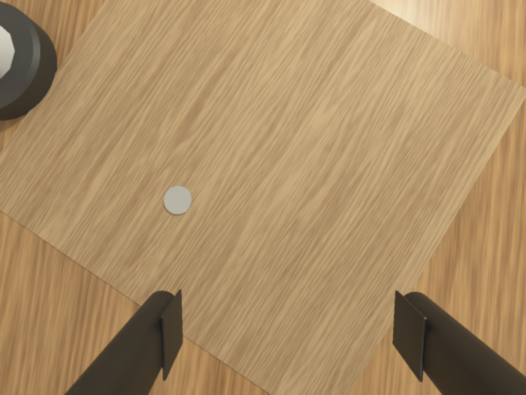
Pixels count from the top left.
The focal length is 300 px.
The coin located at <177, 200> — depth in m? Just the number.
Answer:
0.233
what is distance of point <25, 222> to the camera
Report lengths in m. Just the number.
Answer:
0.237
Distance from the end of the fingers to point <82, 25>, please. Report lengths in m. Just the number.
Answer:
0.279
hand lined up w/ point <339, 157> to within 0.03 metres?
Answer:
nope
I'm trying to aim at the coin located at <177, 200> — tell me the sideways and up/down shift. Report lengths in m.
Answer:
0.076 left, 0.035 up
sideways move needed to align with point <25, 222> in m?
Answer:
0.197 left
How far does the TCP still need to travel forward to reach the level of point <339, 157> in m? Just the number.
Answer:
0.117
